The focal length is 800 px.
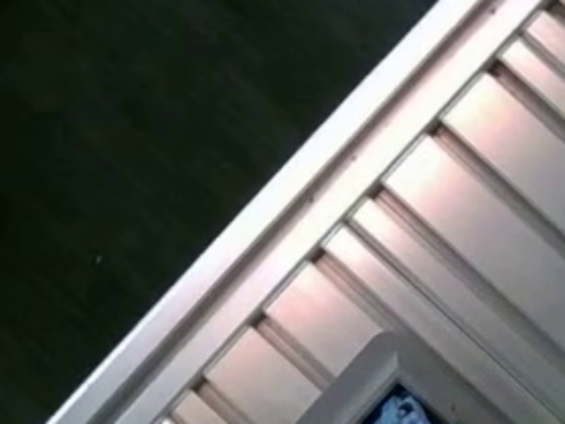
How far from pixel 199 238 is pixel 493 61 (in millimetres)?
864

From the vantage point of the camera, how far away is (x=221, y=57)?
1.239 meters

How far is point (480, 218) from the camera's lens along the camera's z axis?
0.360 meters

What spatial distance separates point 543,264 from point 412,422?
0.153 metres

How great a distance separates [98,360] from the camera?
1.198 m

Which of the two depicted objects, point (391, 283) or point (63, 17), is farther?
point (63, 17)

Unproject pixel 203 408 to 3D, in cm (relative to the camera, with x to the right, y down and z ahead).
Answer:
(-3.5, 8.9, 36.7)

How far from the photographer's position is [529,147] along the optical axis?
1.184 feet

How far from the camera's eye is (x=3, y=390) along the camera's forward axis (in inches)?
47.86

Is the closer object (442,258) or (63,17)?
(442,258)

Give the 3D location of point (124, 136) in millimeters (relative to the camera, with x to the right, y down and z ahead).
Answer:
(-226, -107, 1242)

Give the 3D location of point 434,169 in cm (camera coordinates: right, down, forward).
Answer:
(7.0, -2.0, 36.6)

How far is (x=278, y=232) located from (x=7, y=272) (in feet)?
3.132

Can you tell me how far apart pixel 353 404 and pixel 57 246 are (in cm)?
95.4

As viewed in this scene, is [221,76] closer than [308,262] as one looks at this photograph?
No

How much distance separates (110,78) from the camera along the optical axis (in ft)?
4.134

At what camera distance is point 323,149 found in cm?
37.2

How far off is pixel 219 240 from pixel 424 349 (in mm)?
105

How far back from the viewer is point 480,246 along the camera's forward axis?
0.359 m

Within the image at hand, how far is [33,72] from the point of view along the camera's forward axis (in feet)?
4.194

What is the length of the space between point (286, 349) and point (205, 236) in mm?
840
